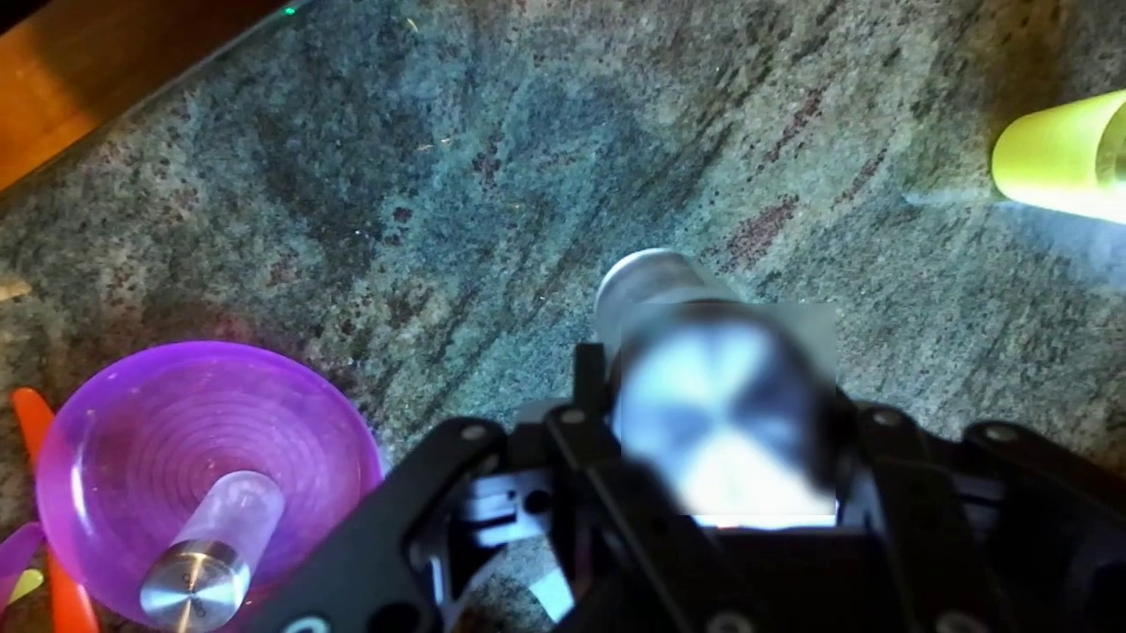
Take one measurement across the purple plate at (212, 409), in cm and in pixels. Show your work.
Real size ≈ 18.0 cm
Edge pixels: (80, 582), (301, 365)
Apparent size = √((301 − 80)² + (582 − 365)²) = 310 px
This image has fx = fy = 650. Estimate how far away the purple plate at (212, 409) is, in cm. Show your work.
Distance = focal length × real size / apparent size = 650 × 18.0 / 310 = 37.7 cm
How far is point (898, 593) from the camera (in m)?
0.074
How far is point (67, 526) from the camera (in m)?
0.369
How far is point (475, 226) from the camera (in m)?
0.384
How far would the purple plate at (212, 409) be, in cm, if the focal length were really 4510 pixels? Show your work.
Distance = focal length × real size / apparent size = 4510 × 18.0 / 310 = 261.9 cm
